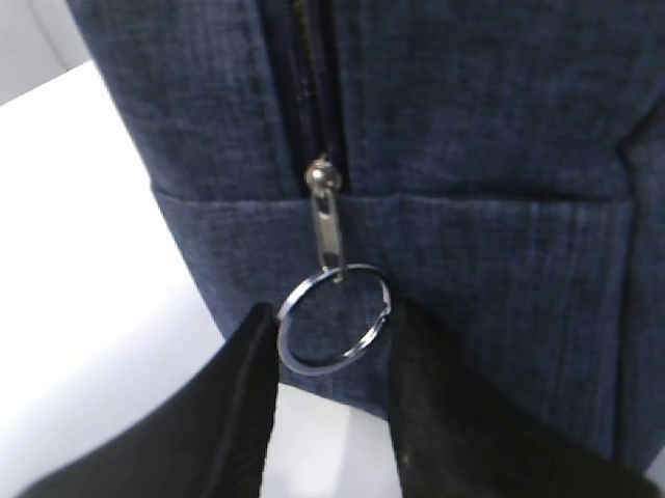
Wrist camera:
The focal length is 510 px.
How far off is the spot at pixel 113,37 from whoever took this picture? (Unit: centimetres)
9.2
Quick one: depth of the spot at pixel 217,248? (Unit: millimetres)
120
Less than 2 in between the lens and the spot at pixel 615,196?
no
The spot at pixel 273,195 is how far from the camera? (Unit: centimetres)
10.7
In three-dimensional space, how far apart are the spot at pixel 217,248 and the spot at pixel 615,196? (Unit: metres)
0.082
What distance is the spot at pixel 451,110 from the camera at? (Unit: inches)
3.2
